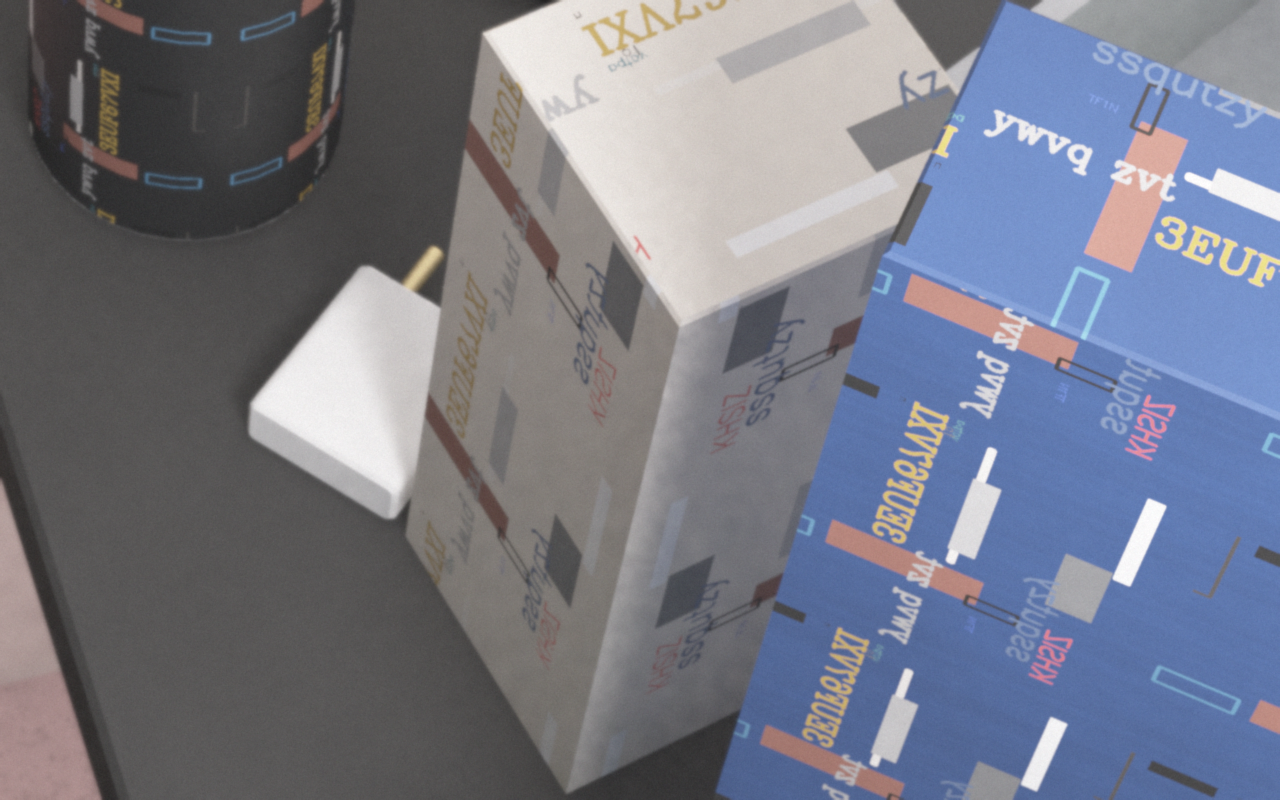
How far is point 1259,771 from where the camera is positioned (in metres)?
0.729

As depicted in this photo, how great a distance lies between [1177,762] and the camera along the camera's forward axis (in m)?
0.737

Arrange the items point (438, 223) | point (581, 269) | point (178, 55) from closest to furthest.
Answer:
point (581, 269) < point (178, 55) < point (438, 223)

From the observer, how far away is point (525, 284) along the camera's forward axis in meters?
0.853

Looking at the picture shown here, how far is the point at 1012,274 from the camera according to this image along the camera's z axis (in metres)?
0.653

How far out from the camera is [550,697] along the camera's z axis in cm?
94.0

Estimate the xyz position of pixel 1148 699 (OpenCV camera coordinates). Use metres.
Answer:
(0.084, 0.050, 0.724)

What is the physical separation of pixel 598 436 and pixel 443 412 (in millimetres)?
84

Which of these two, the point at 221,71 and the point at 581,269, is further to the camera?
the point at 221,71

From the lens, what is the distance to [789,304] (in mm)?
809

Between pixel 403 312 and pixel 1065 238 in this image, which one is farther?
pixel 403 312

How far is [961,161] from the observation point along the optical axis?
2.175ft

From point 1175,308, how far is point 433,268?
1.256ft

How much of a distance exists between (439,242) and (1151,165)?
38.2cm

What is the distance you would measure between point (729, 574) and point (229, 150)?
0.166 m

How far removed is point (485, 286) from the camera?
34.38 inches

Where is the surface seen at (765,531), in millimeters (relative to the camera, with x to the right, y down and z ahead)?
(26, 27, 895)

